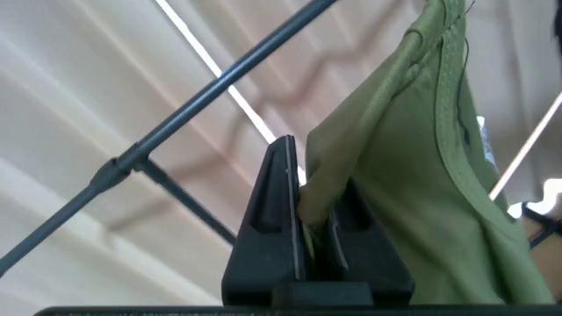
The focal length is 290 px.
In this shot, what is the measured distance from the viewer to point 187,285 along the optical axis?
71.0cm

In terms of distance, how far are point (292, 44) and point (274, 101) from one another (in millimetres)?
114

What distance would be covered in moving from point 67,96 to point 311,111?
455mm

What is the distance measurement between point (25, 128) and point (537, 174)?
4.357ft

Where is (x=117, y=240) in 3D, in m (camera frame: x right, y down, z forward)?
(-0.336, 0.176, 0.602)

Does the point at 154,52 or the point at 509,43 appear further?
the point at 509,43

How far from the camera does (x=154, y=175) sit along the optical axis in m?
0.401

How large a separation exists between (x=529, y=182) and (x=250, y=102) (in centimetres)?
96.2

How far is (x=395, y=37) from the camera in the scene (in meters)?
0.605

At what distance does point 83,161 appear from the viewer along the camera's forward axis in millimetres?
536

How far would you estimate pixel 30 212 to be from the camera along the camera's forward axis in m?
0.550

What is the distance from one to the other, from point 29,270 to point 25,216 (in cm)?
14.7

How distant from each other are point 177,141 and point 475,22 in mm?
689

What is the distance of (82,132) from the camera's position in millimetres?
514

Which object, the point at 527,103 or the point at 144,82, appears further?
the point at 527,103

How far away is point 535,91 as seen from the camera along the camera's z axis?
74.7cm

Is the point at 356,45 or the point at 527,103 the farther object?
the point at 527,103

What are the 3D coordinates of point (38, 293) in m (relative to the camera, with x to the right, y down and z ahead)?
(-0.530, 0.303, 0.638)

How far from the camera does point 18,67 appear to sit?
0.448 metres

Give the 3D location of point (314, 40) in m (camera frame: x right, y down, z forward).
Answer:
(0.070, -0.221, 0.547)

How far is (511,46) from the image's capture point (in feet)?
2.230
